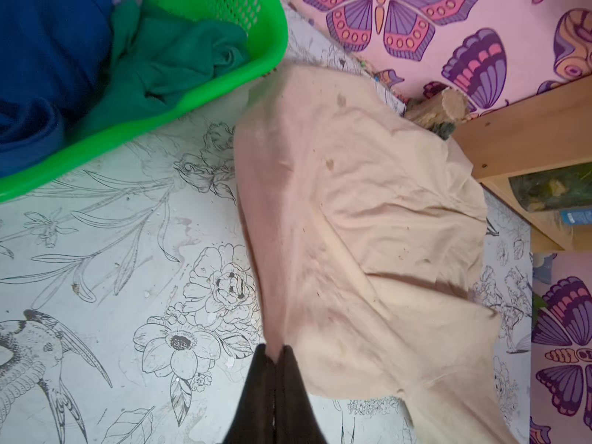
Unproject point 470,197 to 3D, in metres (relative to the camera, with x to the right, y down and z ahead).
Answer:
(0.348, -0.046, 0.531)

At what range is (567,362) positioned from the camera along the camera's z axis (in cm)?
62.3

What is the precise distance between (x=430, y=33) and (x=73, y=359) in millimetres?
672

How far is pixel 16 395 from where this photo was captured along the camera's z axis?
0.699 ft

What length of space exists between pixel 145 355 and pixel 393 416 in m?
0.386

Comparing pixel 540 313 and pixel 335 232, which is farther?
pixel 540 313

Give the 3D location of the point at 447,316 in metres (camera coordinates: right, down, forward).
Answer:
(0.270, 0.160, 0.477)

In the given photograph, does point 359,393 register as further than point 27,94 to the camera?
Yes

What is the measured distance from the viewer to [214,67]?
10.29 inches

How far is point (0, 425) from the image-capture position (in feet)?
0.678

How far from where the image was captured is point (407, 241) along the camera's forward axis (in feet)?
1.521

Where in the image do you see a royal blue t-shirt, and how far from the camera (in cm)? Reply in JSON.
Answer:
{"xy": [8, 76], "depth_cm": 16.2}

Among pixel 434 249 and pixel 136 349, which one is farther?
pixel 434 249

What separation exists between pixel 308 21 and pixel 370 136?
9.23 inches

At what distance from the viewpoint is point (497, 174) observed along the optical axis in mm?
498

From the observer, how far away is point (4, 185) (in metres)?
0.158

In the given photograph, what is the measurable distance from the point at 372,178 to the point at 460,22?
27.9 centimetres

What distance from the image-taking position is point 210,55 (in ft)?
0.858

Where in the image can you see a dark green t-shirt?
(177, 65)
